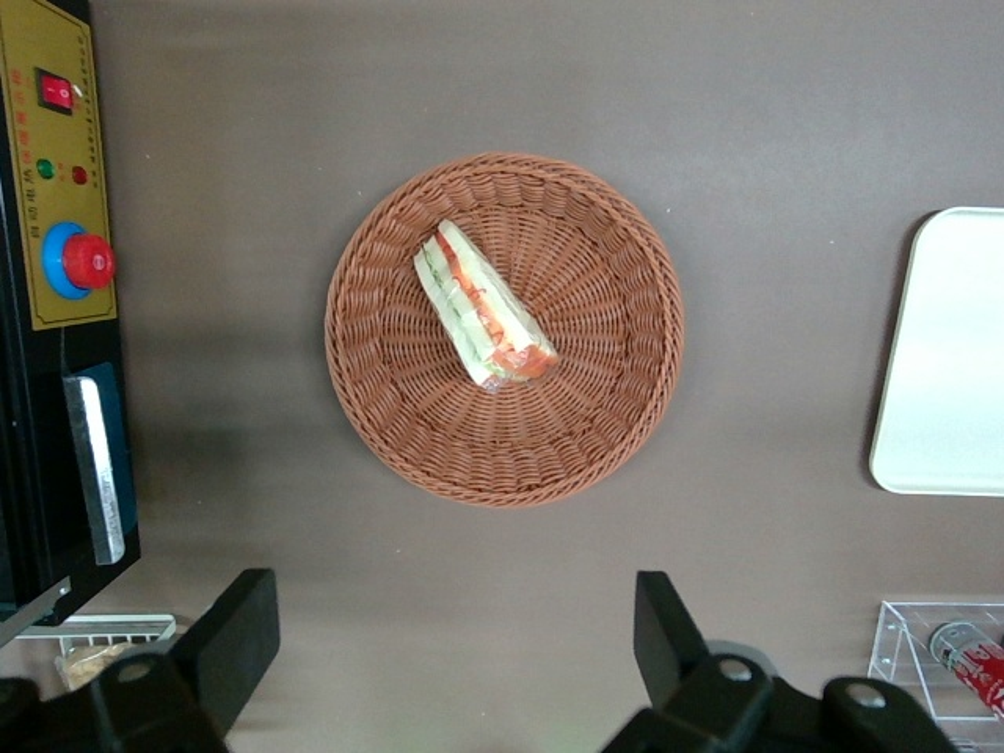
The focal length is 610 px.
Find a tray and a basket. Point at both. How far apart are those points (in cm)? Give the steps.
Tray: pixel (948, 352), depth ≈ 55.2 cm
Basket: pixel (596, 394), depth ≈ 55.1 cm
Offset in the image plane ≈ 32.4 cm
Depth offset = 55.2 - 55.1 = 0.1 cm
Straight-line distance = √(offset in the image plane² + depth offset²) = √(32.4² + 0.1²) = 32.4 cm
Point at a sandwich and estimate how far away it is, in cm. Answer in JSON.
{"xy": [479, 305], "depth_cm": 44.6}
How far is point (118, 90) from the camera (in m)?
0.500
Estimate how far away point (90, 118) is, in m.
0.481
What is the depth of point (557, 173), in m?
0.466
